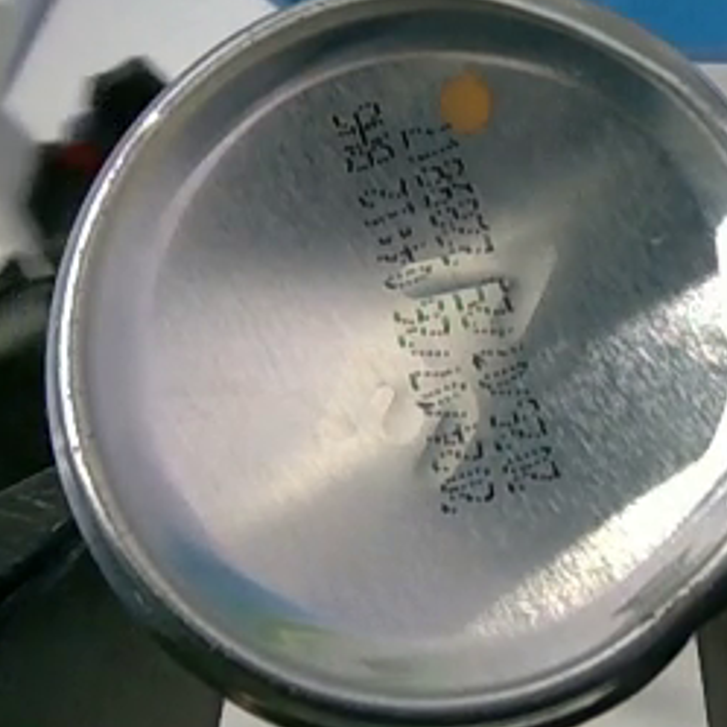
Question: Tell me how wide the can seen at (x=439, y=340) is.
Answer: About 6.1 cm across.

